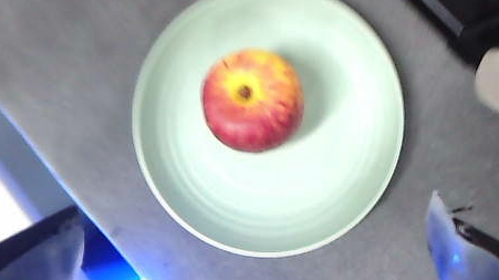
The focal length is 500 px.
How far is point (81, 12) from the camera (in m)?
0.412
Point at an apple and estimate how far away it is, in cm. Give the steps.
Position in the image: (252, 92)
Edges: (239, 52), (266, 149)
Apparent size = √((266 − 239)² + (149 − 52)²) = 101 px
True size ≈ 6.7 cm
Distance = focal length × true size ÷ apparent size = 500 × 6.7 ÷ 101 = 33.2 cm
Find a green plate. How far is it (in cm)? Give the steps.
Position in the image: (284, 200)
Edges: (133, 118), (403, 118)
Apparent size = 403 − 133 = 270 px
True size ≈ 19.9 cm
Distance = focal length × true size ÷ apparent size = 500 × 19.9 ÷ 270 = 36.9 cm
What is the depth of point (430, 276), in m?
0.094
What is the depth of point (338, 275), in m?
0.377
